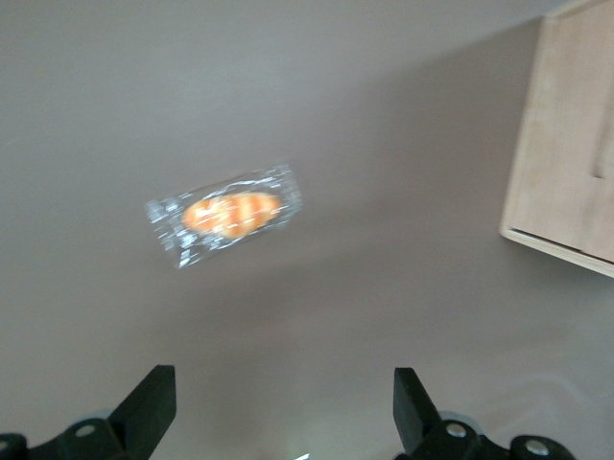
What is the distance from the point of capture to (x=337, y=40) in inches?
19.60

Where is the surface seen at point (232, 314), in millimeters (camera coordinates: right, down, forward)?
(-115, 119, 556)

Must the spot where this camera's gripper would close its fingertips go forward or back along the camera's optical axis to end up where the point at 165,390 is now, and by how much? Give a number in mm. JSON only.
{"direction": "back", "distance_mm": 25}

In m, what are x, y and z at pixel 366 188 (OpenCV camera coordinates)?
(0.083, -0.069, 0.550)

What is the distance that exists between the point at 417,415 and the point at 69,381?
599 millimetres

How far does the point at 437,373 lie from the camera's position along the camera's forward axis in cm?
63.7

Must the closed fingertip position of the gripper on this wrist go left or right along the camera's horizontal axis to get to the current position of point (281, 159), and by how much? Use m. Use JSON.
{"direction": "left", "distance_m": 0.027}

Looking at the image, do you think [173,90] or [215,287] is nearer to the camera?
[173,90]

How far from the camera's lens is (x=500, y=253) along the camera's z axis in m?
0.608

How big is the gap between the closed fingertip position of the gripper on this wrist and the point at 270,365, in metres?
0.451

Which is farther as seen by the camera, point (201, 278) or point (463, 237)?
point (463, 237)

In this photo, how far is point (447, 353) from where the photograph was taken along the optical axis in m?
0.631

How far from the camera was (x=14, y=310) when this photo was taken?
509 mm

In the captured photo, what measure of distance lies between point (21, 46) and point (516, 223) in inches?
28.11

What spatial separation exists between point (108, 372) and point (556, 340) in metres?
0.747

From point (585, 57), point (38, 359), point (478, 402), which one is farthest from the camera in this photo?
point (478, 402)

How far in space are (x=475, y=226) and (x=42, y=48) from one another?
641 mm

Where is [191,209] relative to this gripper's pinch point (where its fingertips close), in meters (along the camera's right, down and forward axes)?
(-0.149, -0.087, 0.341)

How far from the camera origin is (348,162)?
538 millimetres

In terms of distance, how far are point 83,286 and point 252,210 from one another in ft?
0.853

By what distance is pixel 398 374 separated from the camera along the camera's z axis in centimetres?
13.6

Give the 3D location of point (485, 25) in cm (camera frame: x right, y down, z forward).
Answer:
(24.9, -29.6, 52.1)

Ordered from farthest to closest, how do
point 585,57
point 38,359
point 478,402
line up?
point 478,402, point 38,359, point 585,57

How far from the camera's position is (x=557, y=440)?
71.4 cm

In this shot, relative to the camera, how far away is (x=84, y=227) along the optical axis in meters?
0.499

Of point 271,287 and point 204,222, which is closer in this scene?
point 204,222

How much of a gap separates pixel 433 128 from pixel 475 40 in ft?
0.436
